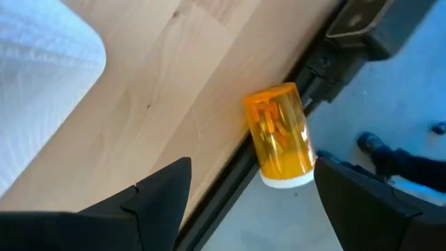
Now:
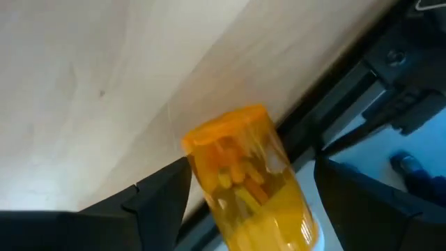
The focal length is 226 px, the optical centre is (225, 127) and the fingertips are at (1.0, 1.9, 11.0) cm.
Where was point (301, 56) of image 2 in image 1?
[271, 67]
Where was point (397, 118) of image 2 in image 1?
[324, 95]
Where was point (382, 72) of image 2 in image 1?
[317, 71]
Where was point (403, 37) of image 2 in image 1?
[326, 50]
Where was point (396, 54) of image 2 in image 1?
[323, 60]
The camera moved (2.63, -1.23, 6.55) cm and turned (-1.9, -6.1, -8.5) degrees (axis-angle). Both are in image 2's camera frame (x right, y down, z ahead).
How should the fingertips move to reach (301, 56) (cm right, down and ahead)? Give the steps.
Match in image 1: (271, 67)
Lens distortion: small, but the shift is too small to rely on once the turn is undone
Estimated depth ≈ 11.5 cm
Right of the camera = (x - centre x) · depth / focal length = (301 - 225) · 11.5 / 226 = 3.9 cm
Down from the camera = (y - centre y) · depth / focal length = (56 - 127) · 11.5 / 226 = -3.6 cm
From the fingertips = (right, down, depth) - fingertips = (3.9, -3.6, 11.5) - (1.0, 1.9, 11.0) = (2.9, -5.5, 0.5) cm
Between the fingers? no
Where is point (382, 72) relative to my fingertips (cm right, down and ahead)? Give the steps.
Match in image 1: (317, 71)
Lens distortion: small
With the camera's turn undone = (317, 71) rotated by (1.9, 6.1, 8.5) degrees = (356, 77)
Shift in x = 356 - 382 = -26 px
Pixels from centre = 356 - 225 = 131 px
Depth = (focal length · move right - pixels from centre · move ahead) / shift = (226 · 2.63 - 131 · 6.55) / (-26) = (594.38 - 858.05) / (-26) = -263.67 / (-26) = 10.1 cm
Right of the camera = (x - centre x) · depth / focal length = (382 - 225) · 10.1 / 226 = 7.0 cm
Down from the camera = (y - centre y) · depth / focal length = (72 - 127) · 10.1 / 226 = -2.5 cm
From the fingertips = (right, down, depth) - fingertips = (7.0, -2.5, 10.1) - (1.0, 1.9, 11.0) = (6.0, -4.4, -0.9) cm
Between the fingers? no
